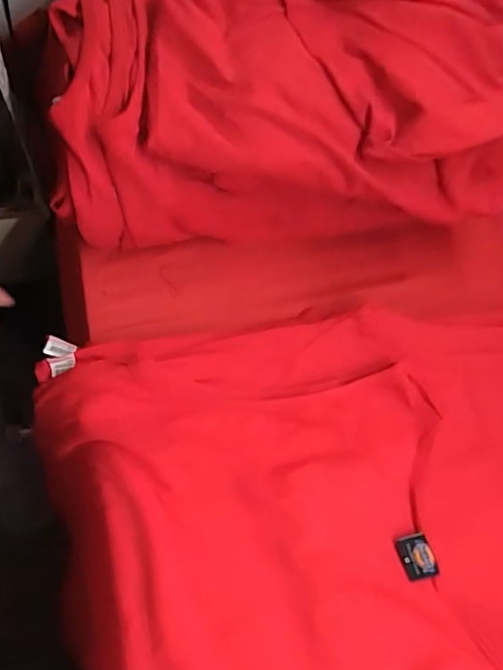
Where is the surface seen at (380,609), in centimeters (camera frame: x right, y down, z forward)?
(11.6, 26.5, 56.4)

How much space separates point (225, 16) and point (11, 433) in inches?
32.19

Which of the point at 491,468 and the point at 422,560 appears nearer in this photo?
the point at 422,560

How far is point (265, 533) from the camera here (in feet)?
1.854

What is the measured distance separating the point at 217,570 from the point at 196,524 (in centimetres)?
4.7

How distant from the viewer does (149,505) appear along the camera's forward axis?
54.9cm

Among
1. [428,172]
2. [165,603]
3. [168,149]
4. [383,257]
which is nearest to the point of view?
[165,603]

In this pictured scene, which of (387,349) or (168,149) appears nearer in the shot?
(168,149)

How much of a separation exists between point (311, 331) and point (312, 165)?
17.4 centimetres

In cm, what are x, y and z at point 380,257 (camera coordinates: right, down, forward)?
(14.6, -9.0, 75.1)

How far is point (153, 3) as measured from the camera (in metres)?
0.616

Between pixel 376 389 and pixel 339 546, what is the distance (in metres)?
0.171

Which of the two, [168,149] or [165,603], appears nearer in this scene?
[165,603]

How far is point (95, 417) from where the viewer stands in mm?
557

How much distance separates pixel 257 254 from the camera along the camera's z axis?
71.3 cm

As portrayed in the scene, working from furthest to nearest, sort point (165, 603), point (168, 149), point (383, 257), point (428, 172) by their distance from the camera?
point (383, 257), point (428, 172), point (168, 149), point (165, 603)

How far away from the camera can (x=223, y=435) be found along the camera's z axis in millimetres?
593

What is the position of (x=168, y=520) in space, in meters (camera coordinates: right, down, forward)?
(-0.085, 0.186, 0.547)

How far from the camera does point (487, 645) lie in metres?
0.576

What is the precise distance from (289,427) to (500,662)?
0.934 feet

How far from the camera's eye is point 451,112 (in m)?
0.605

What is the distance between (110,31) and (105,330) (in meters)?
0.312

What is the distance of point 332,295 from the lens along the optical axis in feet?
2.377
